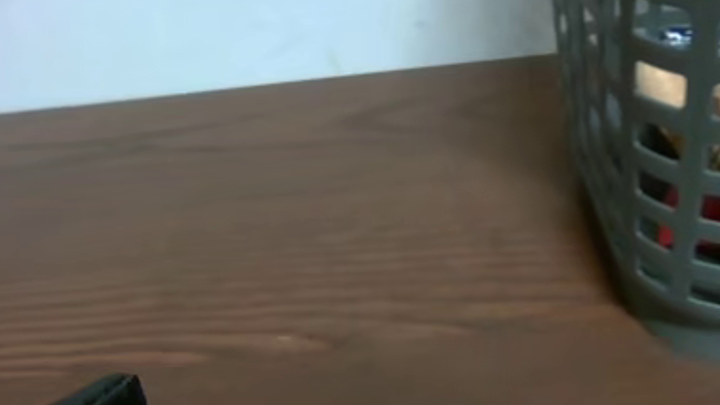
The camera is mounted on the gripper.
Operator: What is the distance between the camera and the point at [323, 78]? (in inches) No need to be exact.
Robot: around 24 in
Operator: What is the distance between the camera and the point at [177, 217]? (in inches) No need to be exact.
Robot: around 18 in
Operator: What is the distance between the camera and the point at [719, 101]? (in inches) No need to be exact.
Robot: around 8 in
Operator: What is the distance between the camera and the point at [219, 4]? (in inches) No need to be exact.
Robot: around 23 in
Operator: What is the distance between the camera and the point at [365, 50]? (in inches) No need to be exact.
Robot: around 24 in
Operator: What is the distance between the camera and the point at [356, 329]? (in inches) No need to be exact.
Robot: around 13 in
